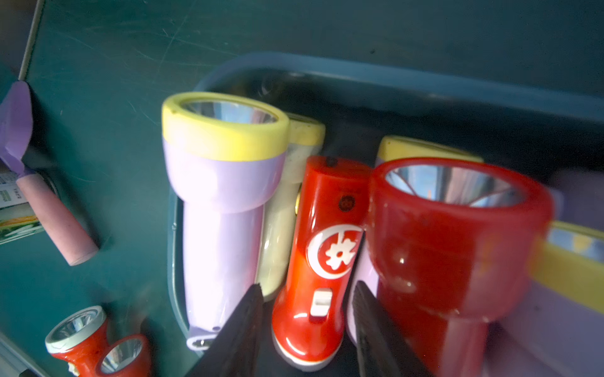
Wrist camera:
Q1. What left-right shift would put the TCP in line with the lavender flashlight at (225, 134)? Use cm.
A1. 3.1 centimetres to the left

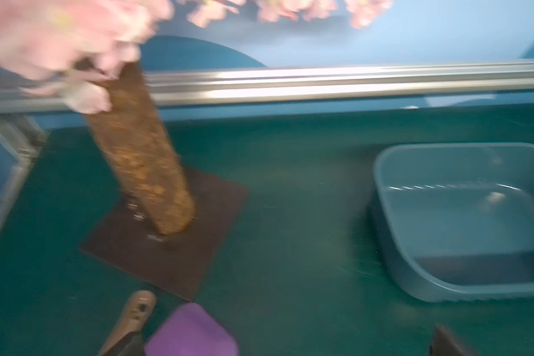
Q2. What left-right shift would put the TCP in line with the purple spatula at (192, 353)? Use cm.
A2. 7.7 centimetres to the left

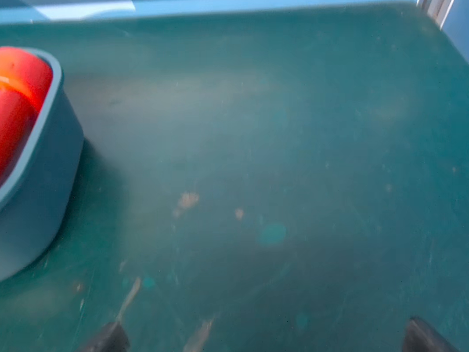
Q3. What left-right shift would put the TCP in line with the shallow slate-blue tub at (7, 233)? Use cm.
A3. 14.2 centimetres to the left

